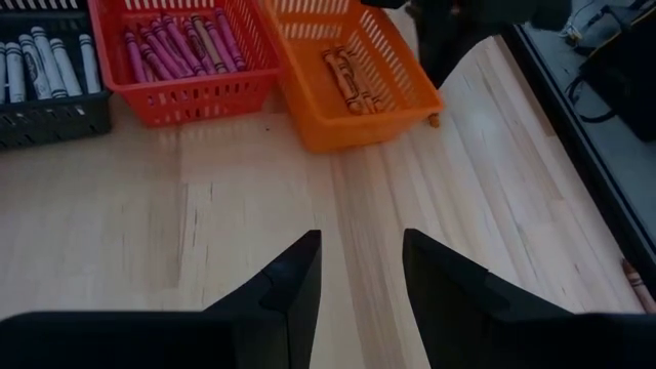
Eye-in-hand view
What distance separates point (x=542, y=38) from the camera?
213.6 centimetres
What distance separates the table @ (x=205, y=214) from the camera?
22.4 centimetres
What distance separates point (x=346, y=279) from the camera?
22.8 centimetres
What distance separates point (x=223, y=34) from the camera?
29.1 centimetres
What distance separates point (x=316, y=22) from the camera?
32.2 centimetres
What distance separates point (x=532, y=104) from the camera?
38.2 centimetres
